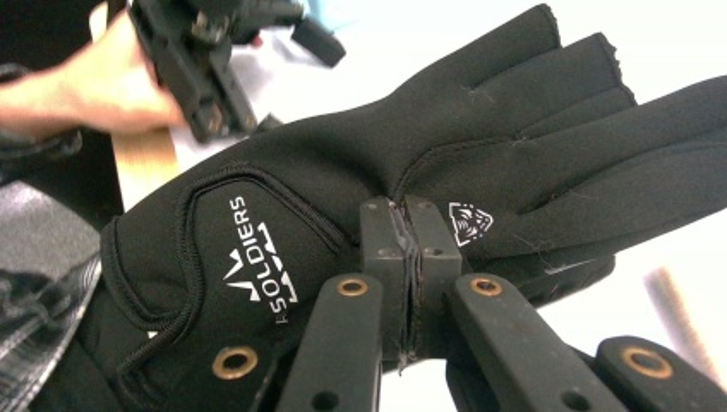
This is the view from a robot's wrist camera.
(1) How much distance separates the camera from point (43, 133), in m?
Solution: That's 0.264 m.
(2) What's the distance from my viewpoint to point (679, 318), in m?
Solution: Roughly 0.194 m.
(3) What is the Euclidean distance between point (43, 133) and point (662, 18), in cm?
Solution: ~48.1 cm
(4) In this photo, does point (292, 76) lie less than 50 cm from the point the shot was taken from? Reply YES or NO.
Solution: YES.
